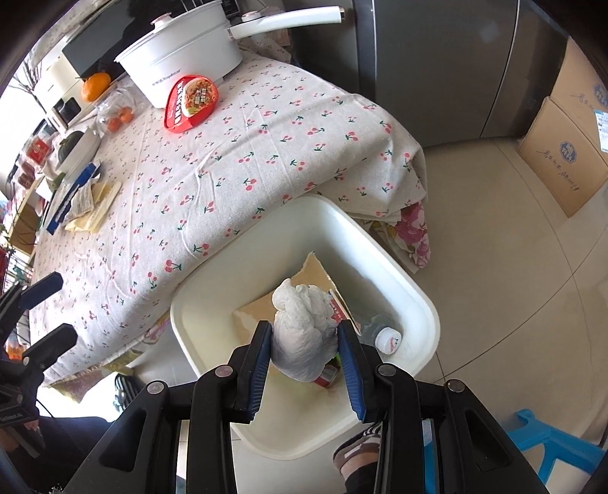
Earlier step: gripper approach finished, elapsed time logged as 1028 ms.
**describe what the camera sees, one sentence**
A black gripper holds a crumpled white wad over a white bin with some rubbish in it, beside a table with a cherry-print cloth and a white pot on it.

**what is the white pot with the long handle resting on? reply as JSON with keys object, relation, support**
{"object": "white pot", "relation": "on", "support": "table with cherry-print cloth"}

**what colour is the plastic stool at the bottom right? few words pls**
Bright blue

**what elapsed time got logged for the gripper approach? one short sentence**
The gripper approach was logged at 1028 ms.

**Calculate the distance from the white trash bin @ column 381, row 268 to the small bottle @ column 388, row 340.**
About 9.7 centimetres.

